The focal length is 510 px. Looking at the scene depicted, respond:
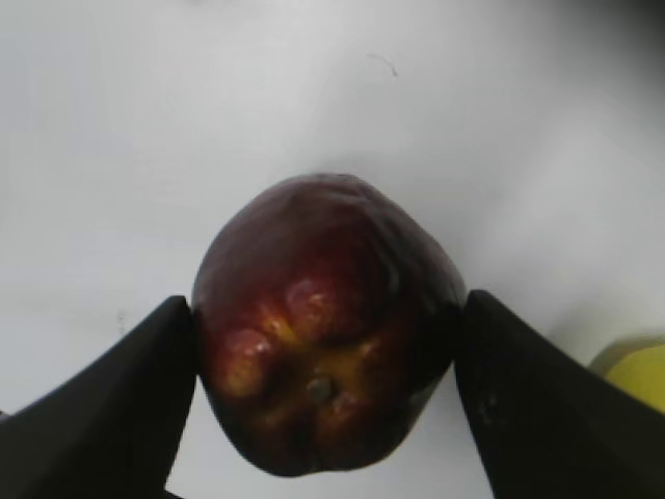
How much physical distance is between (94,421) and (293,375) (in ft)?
0.117

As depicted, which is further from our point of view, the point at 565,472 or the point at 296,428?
the point at 296,428

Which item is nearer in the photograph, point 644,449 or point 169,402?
point 644,449

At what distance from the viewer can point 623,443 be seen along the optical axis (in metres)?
0.066

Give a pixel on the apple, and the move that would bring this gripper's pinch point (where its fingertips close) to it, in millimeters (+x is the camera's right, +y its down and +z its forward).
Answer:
(327, 323), offset (0, -8, -28)

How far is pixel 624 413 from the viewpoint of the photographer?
74mm

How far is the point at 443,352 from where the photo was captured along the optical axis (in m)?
0.111

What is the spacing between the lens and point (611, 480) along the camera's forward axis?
0.203ft

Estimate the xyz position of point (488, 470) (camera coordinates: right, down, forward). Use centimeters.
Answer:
(3.1, 4.8, 10.3)

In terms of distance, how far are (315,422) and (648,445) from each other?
56 mm

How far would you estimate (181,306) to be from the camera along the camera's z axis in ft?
0.363

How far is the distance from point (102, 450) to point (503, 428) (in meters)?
0.068

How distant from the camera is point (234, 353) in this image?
9.6 centimetres

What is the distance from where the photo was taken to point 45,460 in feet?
0.201

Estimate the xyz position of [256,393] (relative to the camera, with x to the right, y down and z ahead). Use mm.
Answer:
(-15, 31, 96)

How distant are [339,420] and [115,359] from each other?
42mm

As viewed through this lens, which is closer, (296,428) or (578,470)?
(578,470)

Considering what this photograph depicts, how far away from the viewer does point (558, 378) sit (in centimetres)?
8.3
